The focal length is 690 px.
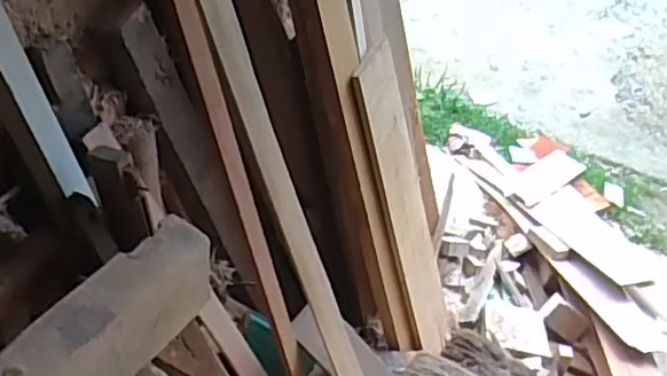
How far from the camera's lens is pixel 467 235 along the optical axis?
1724mm

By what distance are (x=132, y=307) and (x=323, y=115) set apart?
21.00 inches

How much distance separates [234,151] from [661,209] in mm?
1693

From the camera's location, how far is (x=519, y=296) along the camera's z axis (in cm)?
167.1

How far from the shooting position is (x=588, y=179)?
2180mm

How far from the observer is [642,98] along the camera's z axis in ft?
8.791

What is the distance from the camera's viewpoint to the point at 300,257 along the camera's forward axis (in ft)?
3.029

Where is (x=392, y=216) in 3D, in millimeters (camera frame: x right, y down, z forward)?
(107, 51, 1255)

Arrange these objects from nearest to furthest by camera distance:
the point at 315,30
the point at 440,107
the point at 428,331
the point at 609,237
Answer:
the point at 315,30 → the point at 428,331 → the point at 609,237 → the point at 440,107

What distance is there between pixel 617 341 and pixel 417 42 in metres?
1.593

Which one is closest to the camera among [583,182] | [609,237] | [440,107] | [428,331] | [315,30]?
[315,30]

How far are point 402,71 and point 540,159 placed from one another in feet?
2.979

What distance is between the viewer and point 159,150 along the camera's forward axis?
106.9 centimetres

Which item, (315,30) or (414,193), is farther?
(414,193)

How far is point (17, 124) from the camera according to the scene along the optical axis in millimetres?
773

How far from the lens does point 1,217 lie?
3.028 feet

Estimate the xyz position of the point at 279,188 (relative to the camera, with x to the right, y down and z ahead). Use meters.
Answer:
(-0.068, 0.001, 0.868)

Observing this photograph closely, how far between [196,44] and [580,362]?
1.165 m

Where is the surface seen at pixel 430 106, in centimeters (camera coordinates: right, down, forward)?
(33.3, -28.2, 238.9)

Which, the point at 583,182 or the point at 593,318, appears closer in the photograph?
the point at 593,318

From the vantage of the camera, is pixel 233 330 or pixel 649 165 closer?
pixel 233 330

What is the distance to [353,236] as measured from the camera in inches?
51.81

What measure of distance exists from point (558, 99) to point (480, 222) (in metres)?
0.919
